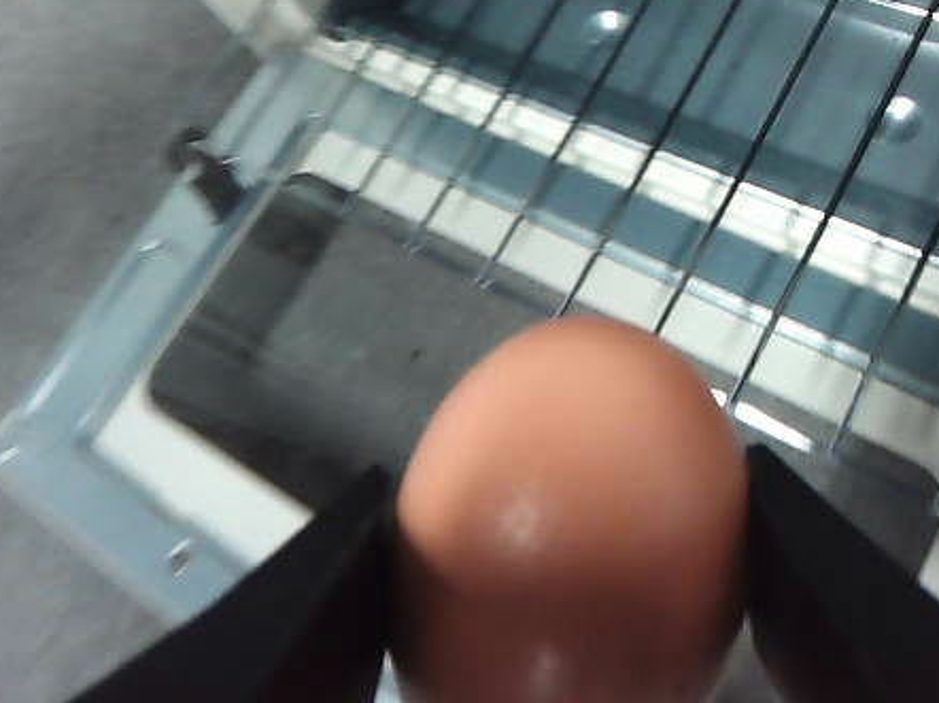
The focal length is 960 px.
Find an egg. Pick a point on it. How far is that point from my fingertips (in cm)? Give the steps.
Where the fingertips would meet: pixel (570, 488), depth ≈ 12.3 cm
Egg: pixel (572, 506), depth ≈ 9.6 cm
Forward = object depth - fingertip depth = 9.6 - 12.3 = -2.7 cm
Right of the fingertips ≈ 0.0 cm
Down from the fingertips ≈ -0.5 cm
Distance = sqrt(forward^2 + right^2 + down^2) = sqrt((-2.7)^2 + 0.0^2 + (-0.5)^2) = 2.7 cm
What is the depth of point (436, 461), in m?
0.106
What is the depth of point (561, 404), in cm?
10.3
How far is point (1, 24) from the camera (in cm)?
43.5
